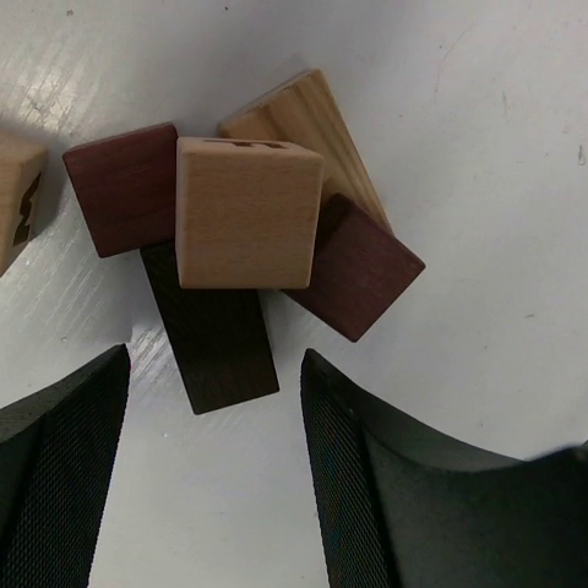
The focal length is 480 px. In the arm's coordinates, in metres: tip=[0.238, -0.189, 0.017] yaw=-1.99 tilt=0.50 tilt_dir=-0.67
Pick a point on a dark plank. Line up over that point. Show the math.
Dark plank: at (214, 325)
Spot straight below the gripper: (211, 353)
Offset right in the picture ≈ 0.001 m
Offset up in the picture ≈ 0.010 m
Picture right, in the arm's axes = (cos(yaw), sin(yaw)) = (cos(-1.99), sin(-1.99)) = (-0.407, -0.913)
Picture up, in the arm's axes = (-sin(yaw), cos(yaw)) = (0.913, -0.407)
Move = offset right × picture right + offset up × picture up = 0.001 × (-0.407, -0.913) + 0.010 × (0.913, -0.407) = (0.009, -0.005) m
Target = tip + move = (0.238, -0.189) + (0.009, -0.005) = (0.247, -0.194) m
Length of the move = √(0.009² + (-0.005)²) = 0.010 m
Lined up already (within 0.02 m)? 0.010 < 0.02, so yes
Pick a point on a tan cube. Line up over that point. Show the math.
Tan cube: at (245, 211)
Spot straight below the gripper: (211, 353)
Offset right in the picture ≈ 0.005 m
Offset up in the picture ≈ 0.052 m
Picture right, in the arm's axes = (cos(yaw), sin(yaw)) = (cos(-1.99), sin(-1.99)) = (-0.407, -0.913)
Picture up, in the arm's axes = (-sin(yaw), cos(yaw)) = (0.913, -0.407)
Move = offset right × picture right + offset up × picture up = 0.005 × (-0.407, -0.913) + 0.052 × (0.913, -0.407) = (0.045, -0.026) m
Target = tip + move = (0.238, -0.189) + (0.045, -0.026) = (0.283, -0.215) m
Length of the move = √(0.045² + (-0.026)²) = 0.052 m
Lined up already (within 0.02 m)? 0.052 ≥ 0.02, so no
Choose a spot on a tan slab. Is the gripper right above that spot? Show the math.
Tan slab: at (312, 123)
Spot straight below the gripper: (211, 353)
Offset right in the picture ≈ 0.027 m
Offset up in the picture ≈ 0.068 m
Picture right, in the arm's axes = (cos(yaw), sin(yaw)) = (cos(-1.99), sin(-1.99)) = (-0.407, -0.913)
Picture up, in the arm's axes = (-sin(yaw), cos(yaw)) = (0.913, -0.407)
Move = offset right × picture right + offset up × picture up = 0.027 × (-0.407, -0.913) + 0.068 × (0.913, -0.407) = (0.051, -0.052) m
Target = tip + move = (0.238, -0.189) + (0.051, -0.052) = (0.289, -0.241) m
Length of the move = √(0.051² + (-0.052)²) = 0.073 m
Lined up (within 0.02 m)? 0.073 ≥ 0.02, so no
